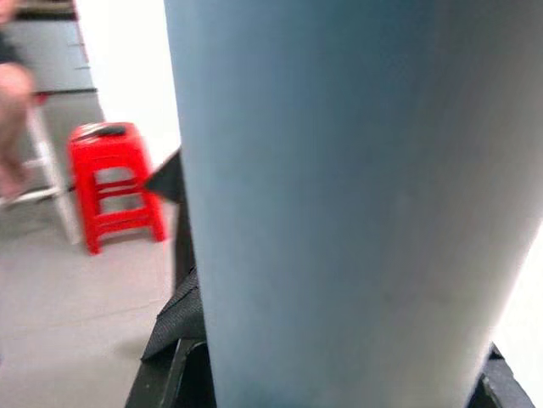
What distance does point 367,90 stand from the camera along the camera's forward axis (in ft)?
0.13

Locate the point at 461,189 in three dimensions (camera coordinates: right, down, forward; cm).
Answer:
(2.5, -0.1, 4.3)

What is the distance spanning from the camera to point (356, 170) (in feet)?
0.14

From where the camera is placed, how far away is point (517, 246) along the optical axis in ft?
0.17

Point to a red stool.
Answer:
(111, 182)

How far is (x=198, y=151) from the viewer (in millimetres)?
52

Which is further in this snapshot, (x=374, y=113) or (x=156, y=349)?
(x=156, y=349)

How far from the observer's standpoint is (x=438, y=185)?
4.3cm

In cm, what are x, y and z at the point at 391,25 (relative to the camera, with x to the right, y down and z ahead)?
(1.3, -1.9, 3.6)

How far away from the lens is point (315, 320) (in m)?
0.05

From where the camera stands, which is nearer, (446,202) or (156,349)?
(446,202)

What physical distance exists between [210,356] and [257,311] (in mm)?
18

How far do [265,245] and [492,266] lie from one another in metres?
0.03

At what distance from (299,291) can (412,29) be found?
0.120 feet

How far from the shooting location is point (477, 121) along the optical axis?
0.04 metres

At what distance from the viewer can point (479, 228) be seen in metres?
0.05

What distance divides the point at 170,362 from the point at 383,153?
0.05 metres
